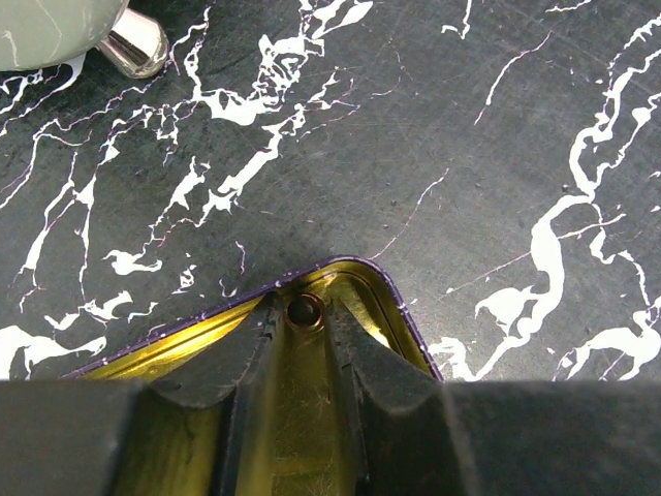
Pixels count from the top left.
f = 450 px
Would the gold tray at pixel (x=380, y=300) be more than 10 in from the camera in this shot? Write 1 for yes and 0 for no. 0
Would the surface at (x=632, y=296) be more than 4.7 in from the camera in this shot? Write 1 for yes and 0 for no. 1
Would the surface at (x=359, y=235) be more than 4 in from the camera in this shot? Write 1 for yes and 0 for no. 1
